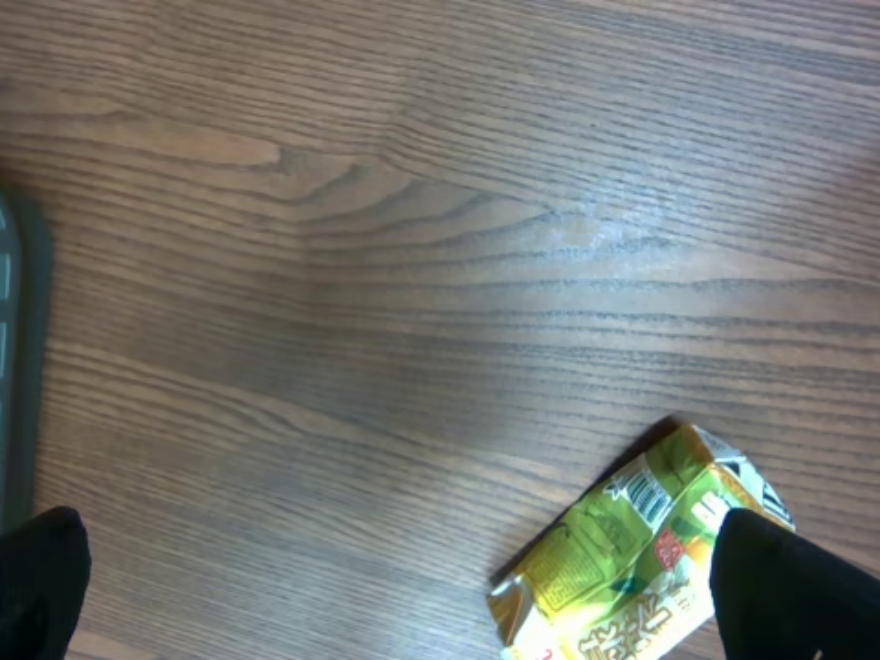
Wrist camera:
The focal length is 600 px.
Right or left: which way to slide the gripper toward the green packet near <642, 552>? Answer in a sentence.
For alignment with the green packet near <642, 552>, the direction of travel is right.
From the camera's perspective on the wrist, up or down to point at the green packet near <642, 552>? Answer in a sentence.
In this camera frame, the fingers aim at the green packet near <642, 552> once they move down.
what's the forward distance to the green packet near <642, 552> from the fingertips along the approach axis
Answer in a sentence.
Ignoring sideways offset, the green packet near <642, 552> is ahead of the fingertips along the gripper's axis by 115 mm.
